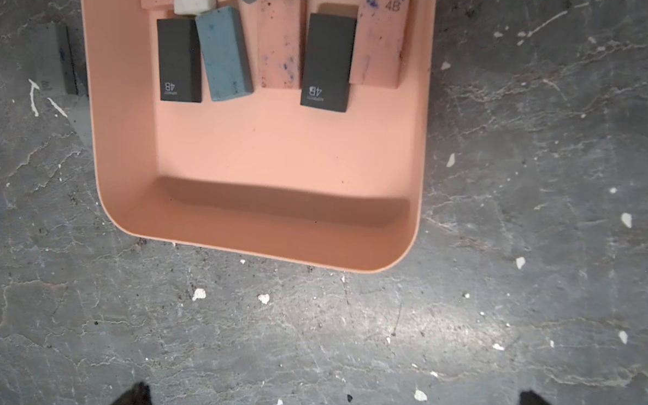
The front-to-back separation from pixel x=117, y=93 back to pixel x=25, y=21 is 2.1 inches.
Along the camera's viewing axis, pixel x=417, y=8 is 7.2 inches out.
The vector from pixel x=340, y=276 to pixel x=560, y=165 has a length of 5.2 inches.
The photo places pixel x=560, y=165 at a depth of 7.0 inches.
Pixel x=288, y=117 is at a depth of 8.6 inches.
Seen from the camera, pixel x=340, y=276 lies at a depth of 9.0 inches.
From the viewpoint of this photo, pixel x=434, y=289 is 8.3 inches away.
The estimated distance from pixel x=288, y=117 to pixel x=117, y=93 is 4.0 inches.
